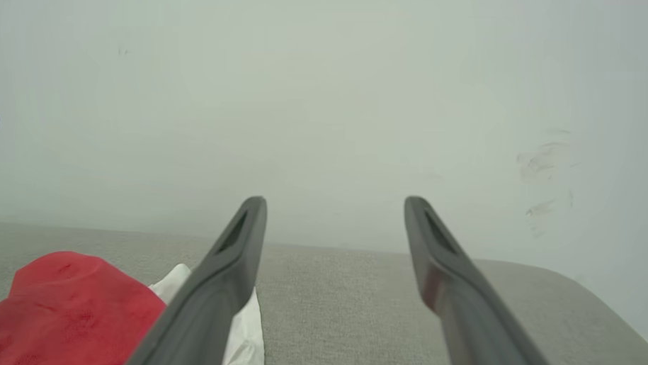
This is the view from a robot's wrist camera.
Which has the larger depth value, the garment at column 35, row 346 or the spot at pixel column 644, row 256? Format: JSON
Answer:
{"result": "spot at pixel column 644, row 256"}
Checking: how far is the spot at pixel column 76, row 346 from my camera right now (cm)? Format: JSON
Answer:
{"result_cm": 20.4}
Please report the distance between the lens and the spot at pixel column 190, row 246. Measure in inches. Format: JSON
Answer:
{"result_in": 18.5}
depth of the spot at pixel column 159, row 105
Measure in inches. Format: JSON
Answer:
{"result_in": 24.2}
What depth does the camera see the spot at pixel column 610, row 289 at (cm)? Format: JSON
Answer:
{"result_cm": 66.7}
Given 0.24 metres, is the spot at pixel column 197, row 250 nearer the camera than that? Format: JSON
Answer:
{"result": false}
